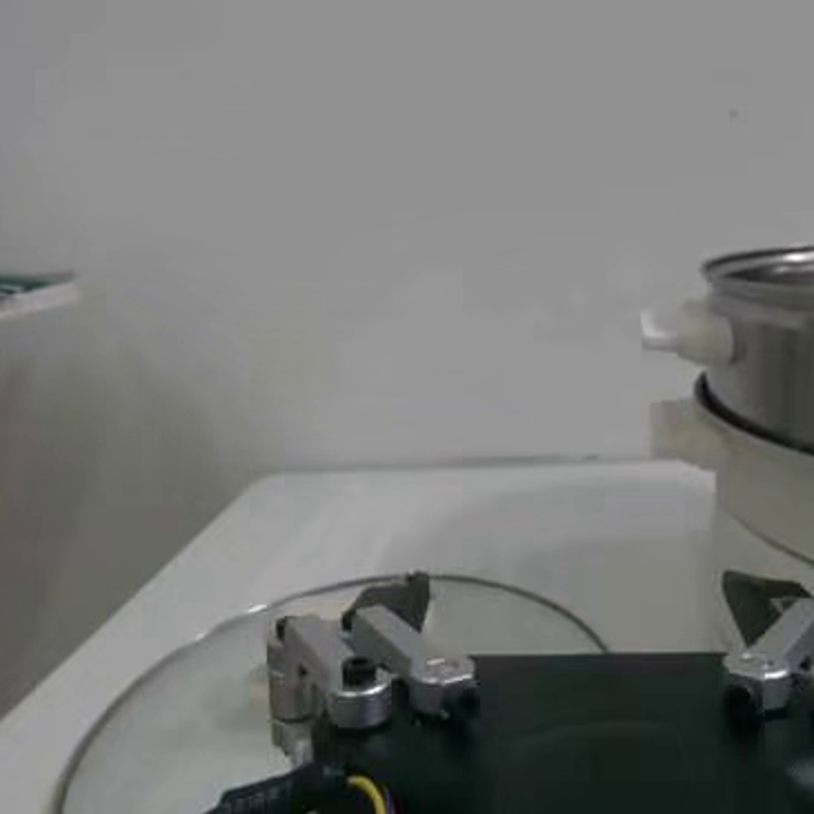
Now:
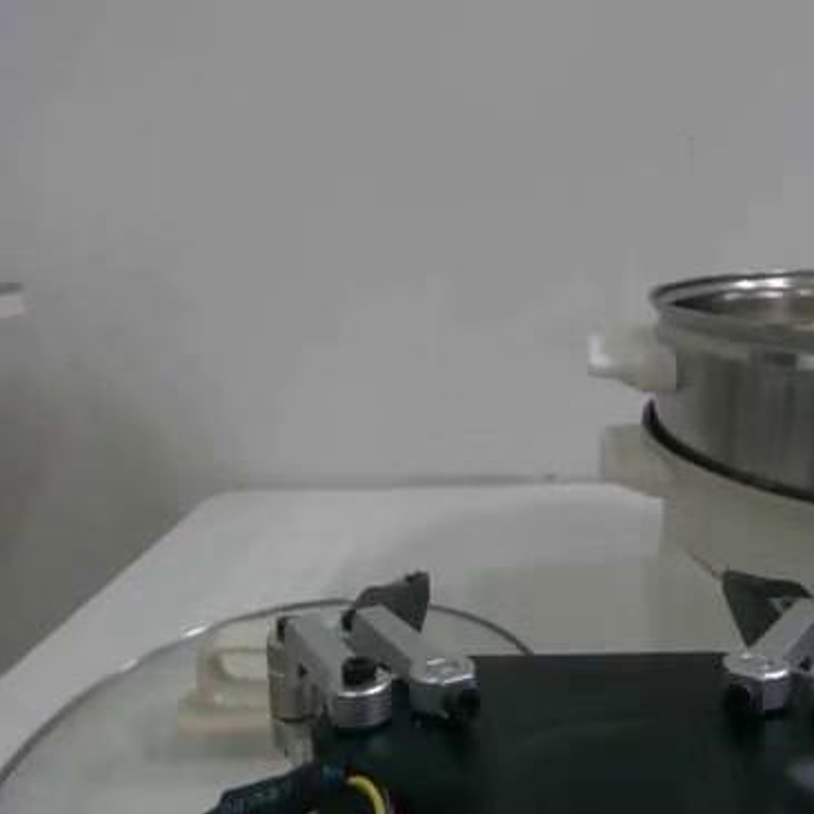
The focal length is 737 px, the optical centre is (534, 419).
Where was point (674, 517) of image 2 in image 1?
[729, 489]
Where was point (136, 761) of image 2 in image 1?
[209, 729]
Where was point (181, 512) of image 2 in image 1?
[233, 495]
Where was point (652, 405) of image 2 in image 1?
[704, 378]
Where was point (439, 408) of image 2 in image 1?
[482, 388]
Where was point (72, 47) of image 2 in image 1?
[119, 41]
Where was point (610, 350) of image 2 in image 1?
[663, 323]
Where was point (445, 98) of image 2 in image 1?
[485, 79]
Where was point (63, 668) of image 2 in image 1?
[133, 642]
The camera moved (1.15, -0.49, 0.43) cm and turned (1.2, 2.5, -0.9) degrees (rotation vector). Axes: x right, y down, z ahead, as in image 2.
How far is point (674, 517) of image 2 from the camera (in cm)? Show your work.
In image 1: (729, 489)
Lens distortion: small
Without the rotation = (729, 489) rotated by (-1.2, -2.5, 0.9) degrees = (694, 507)
Parallax in x = 694 − 674 = 20 px
Pixels from centre = 694 − 534 = 160 px
Depth = (focal length × move right − pixels from centre × move ahead) ÷ parallax = (737 × 1.15 − 160 × 0.43) ÷ 20 = (847.55 − 68.8) ÷ 20 = 778.75 ÷ 20 = 38.9 cm
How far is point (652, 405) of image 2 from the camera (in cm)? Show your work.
In image 1: (704, 378)
Lens distortion: small
Without the rotation = (704, 378) rotated by (-1.2, -2.5, 0.9) degrees = (671, 396)
Parallax in x = 671 − 652 = 19 px
Pixels from centre = 671 − 534 = 137 px
Depth = (focal length × move right − pixels from centre × move ahead) ÷ parallax = (737 × 1.15 − 137 × 0.43) ÷ 19 = (847.55 − 58.91) ÷ 19 = 788.64 ÷ 19 = 41.5 cm
